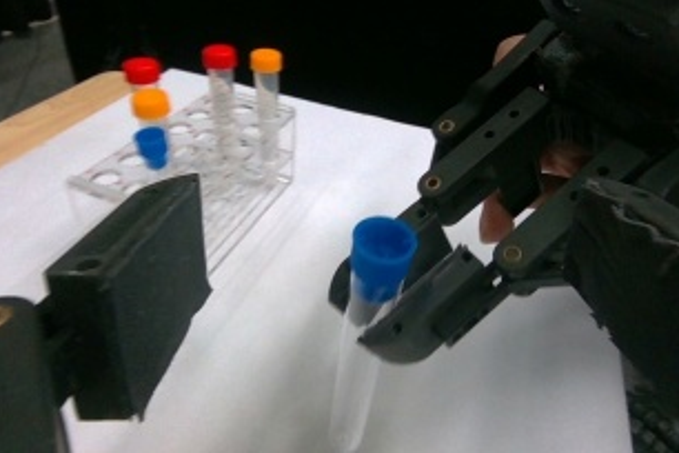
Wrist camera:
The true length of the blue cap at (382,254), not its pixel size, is 1.0 inches.
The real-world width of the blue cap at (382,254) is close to 0.7 inches.
